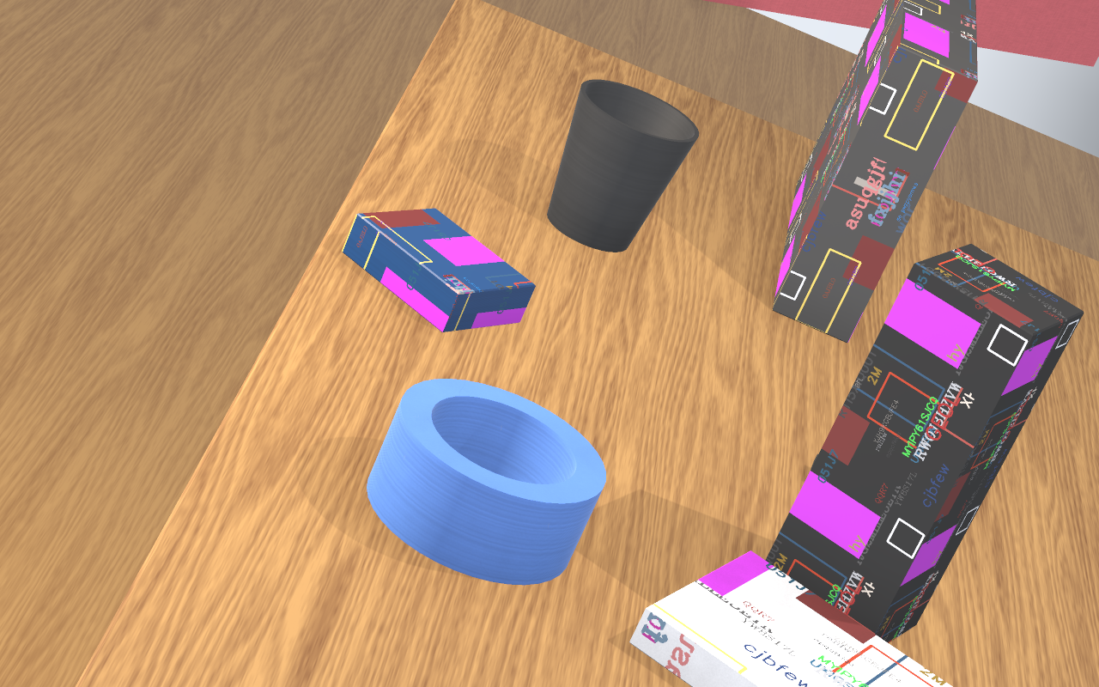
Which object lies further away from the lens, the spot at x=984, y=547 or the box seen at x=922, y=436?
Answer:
spot at x=984, y=547
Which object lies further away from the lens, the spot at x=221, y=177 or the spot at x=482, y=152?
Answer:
spot at x=221, y=177
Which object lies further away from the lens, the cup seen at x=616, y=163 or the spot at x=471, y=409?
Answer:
cup seen at x=616, y=163
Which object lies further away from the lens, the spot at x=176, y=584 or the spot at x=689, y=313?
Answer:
spot at x=689, y=313
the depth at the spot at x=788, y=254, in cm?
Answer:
172
